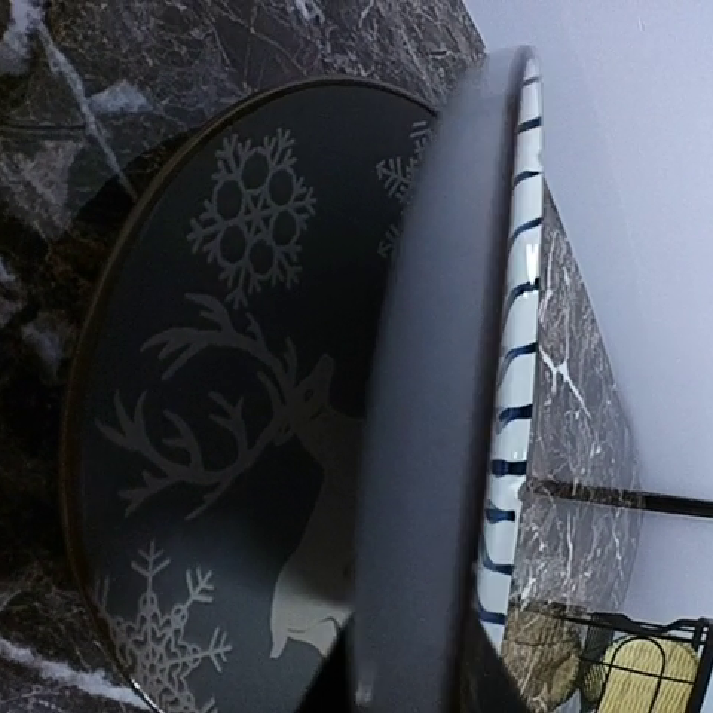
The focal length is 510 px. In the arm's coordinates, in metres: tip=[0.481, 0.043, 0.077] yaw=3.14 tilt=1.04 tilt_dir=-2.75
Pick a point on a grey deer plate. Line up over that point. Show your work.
Grey deer plate: at (213, 427)
Where the gripper would land: (261, 569)
Error right in the image ≈ -0.008 m
Error up in the image ≈ 0.038 m
Image right, in the arm's axes = (cos(yaw), sin(yaw)) = (cos(3.14), sin(3.14)) = (-1.000, 0.002)
Image up, in the arm's axes = (-sin(yaw), cos(yaw)) = (-0.002, -1.000)
Move = error right × image right + error up × image up = -0.008 × (-1.000, 0.002) + 0.038 × (-0.002, -1.000) = (0.008, -0.038) m
Target = tip + move = (0.481, 0.043) + (0.008, -0.038) = (0.489, 0.005) m
Length of the move = √(0.008² + (-0.038)²) = 0.039 m
Lined up before the move (within 0.02 m)? 0.039 ≥ 0.02, so no
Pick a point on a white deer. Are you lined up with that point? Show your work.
White deer: at (312, 590)
Where the gripper would land: (261, 569)
Error right in the image ≈ 0.017 m
Error up in the image ≈ -0.013 m
Image right, in the arm's axes = (cos(yaw), sin(yaw)) = (cos(3.14), sin(3.14)) = (-1.000, 0.002)
Image up, in the arm's axes = (-sin(yaw), cos(yaw)) = (-0.002, -1.000)
Move = error right × image right + error up × image up = 0.017 × (-1.000, 0.002) + (-0.013) × (-0.002, -1.000) = (-0.017, 0.013) m
Target = tip + move = (0.481, 0.043) + (-0.017, 0.013) = (0.464, 0.056) m
Length of the move = √((-0.017)² + 0.013²) = 0.021 m
Lined up (within 0.02 m)? 0.021 ≥ 0.02, so no
